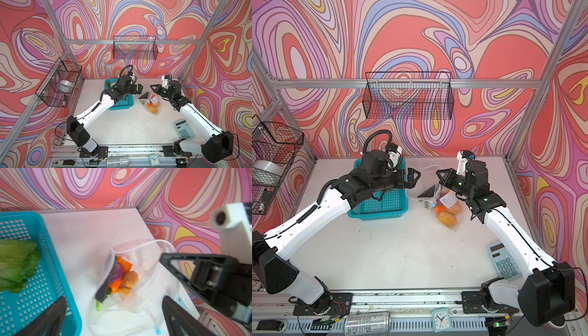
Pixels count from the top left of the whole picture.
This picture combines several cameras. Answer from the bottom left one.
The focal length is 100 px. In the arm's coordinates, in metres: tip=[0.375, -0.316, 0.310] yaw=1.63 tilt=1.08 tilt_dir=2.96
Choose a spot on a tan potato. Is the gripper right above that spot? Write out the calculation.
Tan potato: pixel (130, 279)
Where the gripper would land: (76, 309)
Gap right in the image ≈ 0.170 m
Gap up in the image ≈ 0.092 m
Image right, in the arm's axes = (cos(yaw), sin(yaw)) = (cos(1.63), sin(1.63)) = (-0.059, 0.998)
Image up, in the arm's axes = (-sin(yaw), cos(yaw)) = (-0.998, -0.059)
Move = gap right × image right + gap up × image up = 0.170 × (-0.059, 0.998) + 0.092 × (-0.998, -0.059) = (-0.102, 0.164) m
Goal = tip + move = (0.375, -0.316) + (-0.102, 0.164) = (0.273, -0.152) m
Length of the move = √((-0.102)² + 0.164²) = 0.193 m
Lined up (within 0.02 m)? 0.193 ≥ 0.02, so no
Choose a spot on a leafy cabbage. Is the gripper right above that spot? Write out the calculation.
Leafy cabbage: pixel (5, 264)
Where the gripper would land: (76, 309)
Gap right in the image ≈ -0.185 m
Gap up in the image ≈ 0.083 m
Image right, in the arm's axes = (cos(yaw), sin(yaw)) = (cos(1.63), sin(1.63)) = (-0.059, 0.998)
Image up, in the arm's axes = (-sin(yaw), cos(yaw)) = (-0.998, -0.059)
Move = gap right × image right + gap up × image up = -0.185 × (-0.059, 0.998) + 0.083 × (-0.998, -0.059) = (-0.072, -0.190) m
Goal = tip + move = (0.375, -0.316) + (-0.072, -0.190) = (0.303, -0.506) m
Length of the move = √((-0.072)² + (-0.190)²) = 0.203 m
Lined up (within 0.02 m)? 0.203 ≥ 0.02, so no
